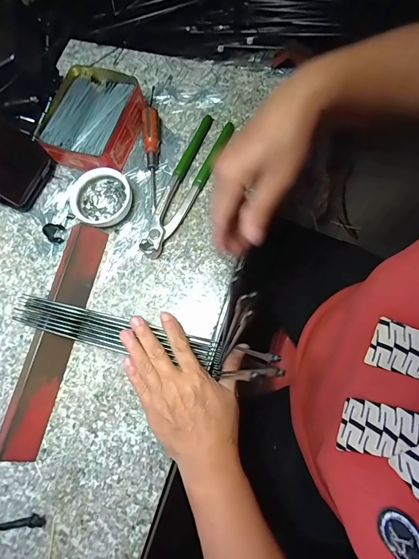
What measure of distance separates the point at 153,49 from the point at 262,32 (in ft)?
0.54

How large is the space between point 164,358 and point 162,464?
0.354 feet

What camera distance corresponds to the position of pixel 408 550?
8.05 inches

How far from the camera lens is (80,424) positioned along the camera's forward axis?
1.174 feet

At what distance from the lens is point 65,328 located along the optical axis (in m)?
0.36

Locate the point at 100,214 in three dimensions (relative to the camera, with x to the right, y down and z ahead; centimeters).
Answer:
(-13.5, -8.1, 41.4)

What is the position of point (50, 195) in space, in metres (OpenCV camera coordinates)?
(-0.210, -0.111, 0.442)

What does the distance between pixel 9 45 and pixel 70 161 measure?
0.730 feet

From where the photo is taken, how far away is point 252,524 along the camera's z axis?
287 mm

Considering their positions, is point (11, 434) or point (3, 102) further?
point (3, 102)

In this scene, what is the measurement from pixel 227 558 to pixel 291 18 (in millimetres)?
614

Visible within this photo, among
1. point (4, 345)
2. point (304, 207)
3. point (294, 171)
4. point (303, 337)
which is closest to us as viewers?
point (294, 171)

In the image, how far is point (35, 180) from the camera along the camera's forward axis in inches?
16.92

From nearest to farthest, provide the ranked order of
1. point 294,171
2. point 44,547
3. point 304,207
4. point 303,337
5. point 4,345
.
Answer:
point 294,171, point 44,547, point 4,345, point 303,337, point 304,207

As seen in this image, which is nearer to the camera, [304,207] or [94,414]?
[94,414]

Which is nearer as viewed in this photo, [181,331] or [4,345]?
[181,331]

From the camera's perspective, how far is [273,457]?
46.9 centimetres

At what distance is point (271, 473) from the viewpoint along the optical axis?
0.46 meters

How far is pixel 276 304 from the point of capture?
1.746ft

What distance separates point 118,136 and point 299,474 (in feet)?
1.68

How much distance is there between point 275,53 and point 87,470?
0.58m

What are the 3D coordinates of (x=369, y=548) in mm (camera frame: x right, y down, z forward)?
(115, 193, 239)

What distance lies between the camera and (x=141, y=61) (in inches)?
19.23
